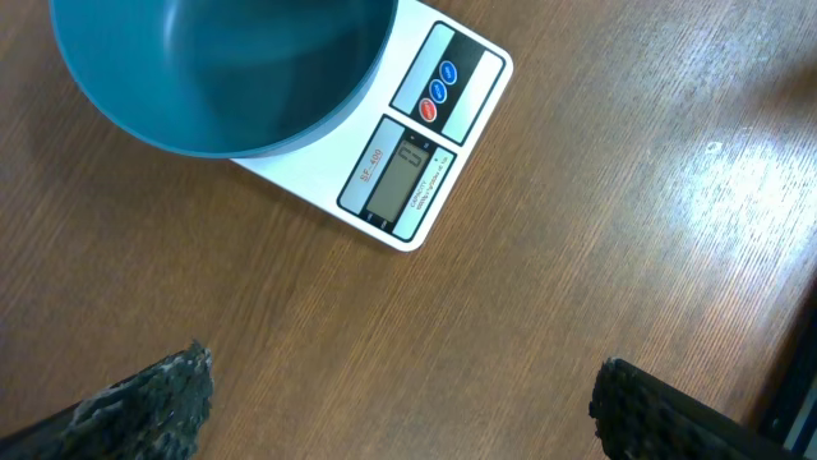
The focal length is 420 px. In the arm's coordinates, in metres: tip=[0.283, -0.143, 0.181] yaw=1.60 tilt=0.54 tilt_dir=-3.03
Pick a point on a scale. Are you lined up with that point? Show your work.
Scale: at (373, 166)
Going straight down, the gripper lands at: (421, 302)
Offset right in the image ~ -0.032 m
Offset up in the image ~ 0.089 m
Image right, in the arm's axes = (cos(yaw), sin(yaw)) = (cos(1.60), sin(1.60)) = (-0.029, 1.000)
Image up, in the arm's axes = (-sin(yaw), cos(yaw)) = (-1.000, -0.029)
Move = offset right * image right + offset up * image up = -0.032 * (-0.029, 1.000) + 0.089 * (-1.000, -0.029) = (-0.088, -0.035) m
Target = tip + move = (0.283, -0.143) + (-0.088, -0.035) = (0.195, -0.178) m
Length of the move = sqrt((-0.088)**2 + (-0.035)**2) = 0.095 m
Lined up (within 0.02 m)? 0.095 >= 0.02, so no
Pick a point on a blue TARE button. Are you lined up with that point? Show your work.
Blue TARE button: at (447, 68)
Going straight down, the gripper lands at: (421, 302)
Offset right in the image ~ 0.017 m
Offset up in the image ~ 0.157 m
Image right, in the arm's axes = (cos(yaw), sin(yaw)) = (cos(1.60), sin(1.60)) = (-0.029, 1.000)
Image up, in the arm's axes = (-sin(yaw), cos(yaw)) = (-1.000, -0.029)
Move = offset right * image right + offset up * image up = 0.017 * (-0.029, 1.000) + 0.157 * (-1.000, -0.029) = (-0.157, 0.012) m
Target = tip + move = (0.283, -0.143) + (-0.157, 0.012) = (0.126, -0.131) m
Length of the move = sqrt((-0.157)**2 + 0.012**2) = 0.157 m
Lined up (within 0.02 m)? 0.157 >= 0.02, so no
